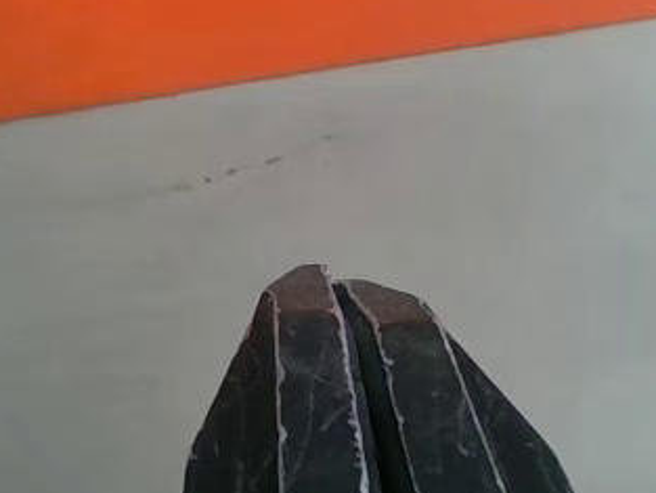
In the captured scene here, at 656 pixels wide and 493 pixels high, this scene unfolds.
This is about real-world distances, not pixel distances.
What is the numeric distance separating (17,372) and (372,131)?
71mm

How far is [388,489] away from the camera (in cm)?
6.3

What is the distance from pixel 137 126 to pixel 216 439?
0.077m

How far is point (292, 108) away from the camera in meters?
0.143

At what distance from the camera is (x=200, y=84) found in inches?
5.53

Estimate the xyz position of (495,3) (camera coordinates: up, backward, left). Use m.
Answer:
(0.047, -0.158, -0.032)

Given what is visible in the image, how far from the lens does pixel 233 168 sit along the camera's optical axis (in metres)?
0.135

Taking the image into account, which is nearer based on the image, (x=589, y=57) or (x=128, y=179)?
(x=128, y=179)

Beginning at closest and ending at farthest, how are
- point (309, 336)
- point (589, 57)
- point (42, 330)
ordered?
1. point (309, 336)
2. point (42, 330)
3. point (589, 57)

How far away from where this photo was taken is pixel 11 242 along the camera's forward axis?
0.385 feet

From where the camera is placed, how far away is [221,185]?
13.2cm

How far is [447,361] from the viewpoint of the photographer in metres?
0.075

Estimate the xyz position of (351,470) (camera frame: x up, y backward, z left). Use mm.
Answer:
(-17, -63, -2)

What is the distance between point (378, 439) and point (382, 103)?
0.295ft

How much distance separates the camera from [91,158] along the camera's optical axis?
0.126 meters

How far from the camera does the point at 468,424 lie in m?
0.068

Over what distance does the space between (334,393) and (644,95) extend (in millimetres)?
119

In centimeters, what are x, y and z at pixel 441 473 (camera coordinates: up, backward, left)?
(-1.7, -6.3, -0.8)

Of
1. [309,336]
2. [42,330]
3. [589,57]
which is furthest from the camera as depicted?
[589,57]

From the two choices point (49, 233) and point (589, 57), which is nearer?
point (49, 233)

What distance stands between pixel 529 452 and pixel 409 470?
0.011m
